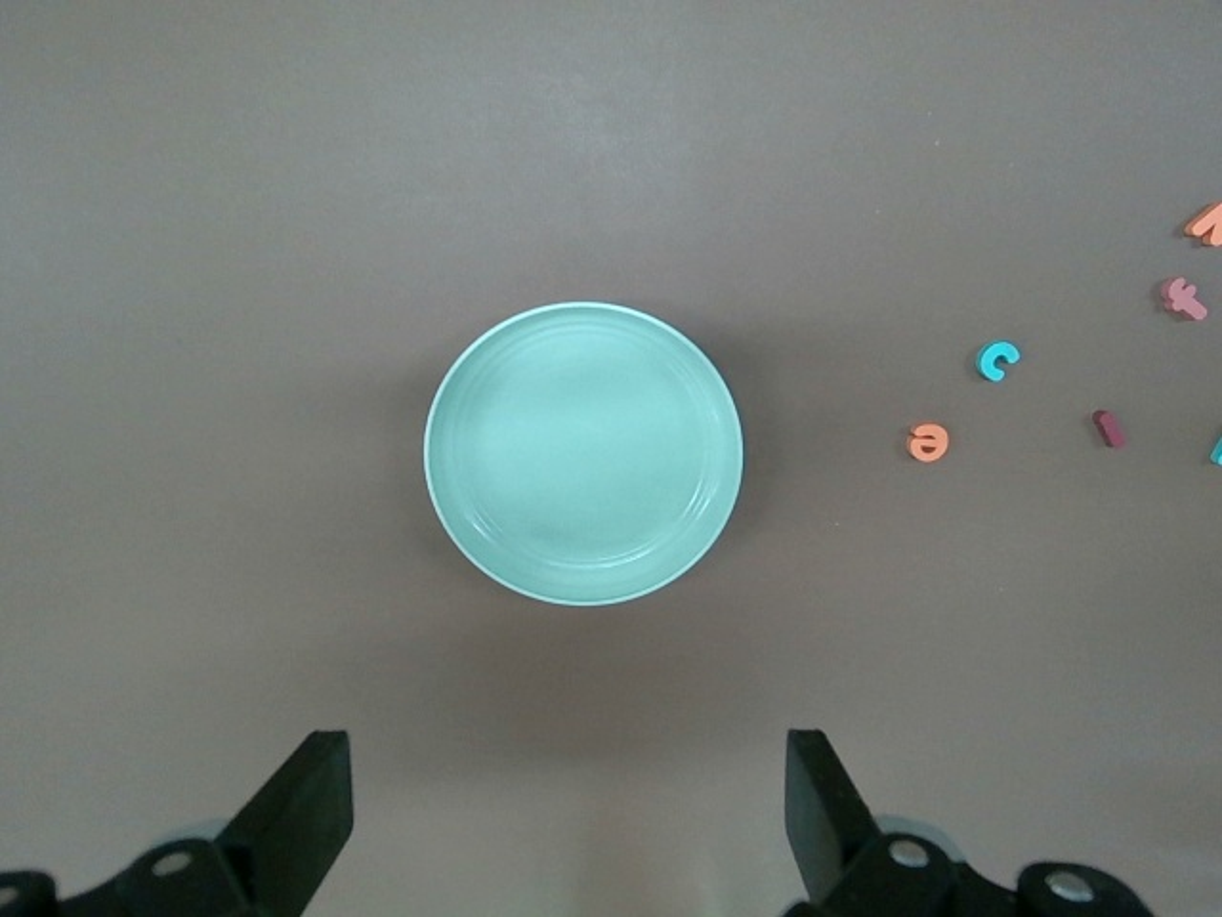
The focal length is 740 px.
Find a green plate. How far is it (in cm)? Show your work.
Position in the image: (583, 434)
Endpoints: (424, 453), (741, 453)
Apparent size = 741 - 424 = 317 px
Physical size ≈ 19.6 cm
Depth = focal length × physical size / apparent size = 740 × 19.6 / 317 = 45.8 cm
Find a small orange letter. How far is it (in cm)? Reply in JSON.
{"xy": [930, 440], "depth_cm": 48.5}
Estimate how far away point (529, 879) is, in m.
0.594
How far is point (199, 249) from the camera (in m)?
0.438
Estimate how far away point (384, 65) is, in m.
0.411
